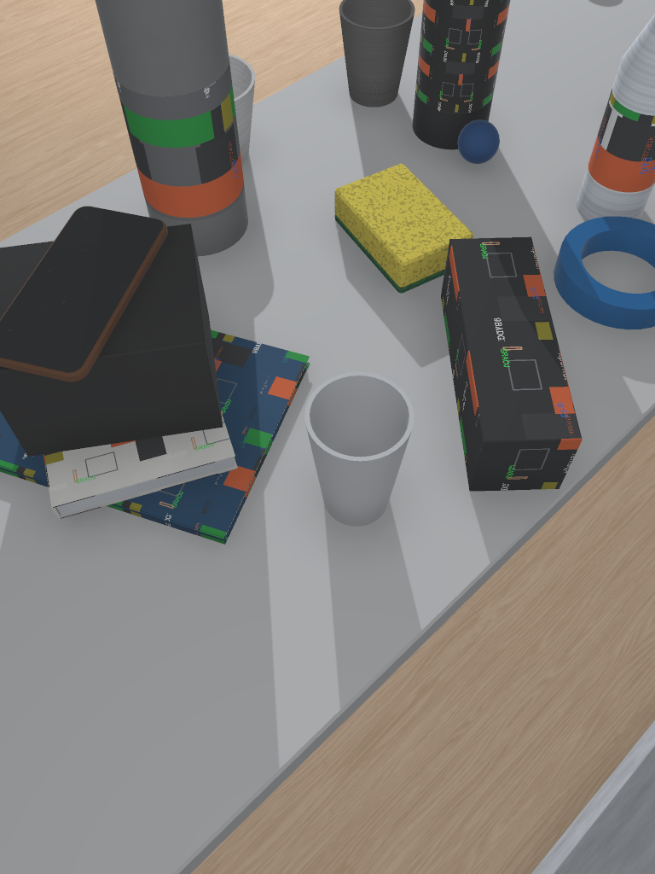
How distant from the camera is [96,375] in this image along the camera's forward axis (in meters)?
0.491

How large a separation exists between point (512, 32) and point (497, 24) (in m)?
0.246

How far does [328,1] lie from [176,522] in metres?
2.120

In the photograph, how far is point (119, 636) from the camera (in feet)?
1.651

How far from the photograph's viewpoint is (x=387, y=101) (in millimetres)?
817

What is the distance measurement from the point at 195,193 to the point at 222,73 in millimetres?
97

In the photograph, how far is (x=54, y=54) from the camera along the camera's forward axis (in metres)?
2.078

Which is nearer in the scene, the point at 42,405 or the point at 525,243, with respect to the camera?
the point at 42,405

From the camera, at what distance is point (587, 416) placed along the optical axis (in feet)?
1.955

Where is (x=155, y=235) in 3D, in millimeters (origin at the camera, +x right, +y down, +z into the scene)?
(-116, -136, 527)

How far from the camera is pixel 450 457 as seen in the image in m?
0.576

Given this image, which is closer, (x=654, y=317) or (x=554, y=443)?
(x=554, y=443)

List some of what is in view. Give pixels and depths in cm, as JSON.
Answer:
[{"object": "phone", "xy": [78, 293], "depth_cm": 49.8}, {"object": "cup", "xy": [375, 48], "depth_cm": 75.8}]

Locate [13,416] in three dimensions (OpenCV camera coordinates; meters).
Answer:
(-0.205, -0.013, 0.510)

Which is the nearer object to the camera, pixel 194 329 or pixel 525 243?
pixel 194 329

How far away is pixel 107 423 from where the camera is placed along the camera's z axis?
0.534 m

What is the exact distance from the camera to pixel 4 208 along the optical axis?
5.692ft

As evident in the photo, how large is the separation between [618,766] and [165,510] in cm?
83.5
